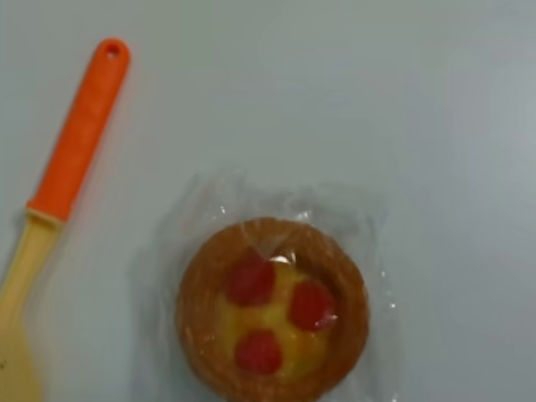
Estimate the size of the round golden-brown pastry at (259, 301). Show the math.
True span: about 7.4 cm
Opposite edges: (203, 245), (339, 381)
Span in pixels = sqrt((339 - 203)^2 + (381 - 245)^2) = 192 px
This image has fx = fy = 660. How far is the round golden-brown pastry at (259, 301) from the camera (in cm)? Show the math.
Distance from the camera = focal length * true span / span in pixels = 660 * 7.4 / 192 = 25.4 cm
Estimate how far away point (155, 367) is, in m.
0.29
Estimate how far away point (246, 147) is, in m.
0.28
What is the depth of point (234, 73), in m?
0.29
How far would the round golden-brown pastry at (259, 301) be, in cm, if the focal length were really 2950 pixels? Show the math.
Distance from the camera = focal length * true span / span in pixels = 2950 * 7.4 / 192 = 113.7 cm
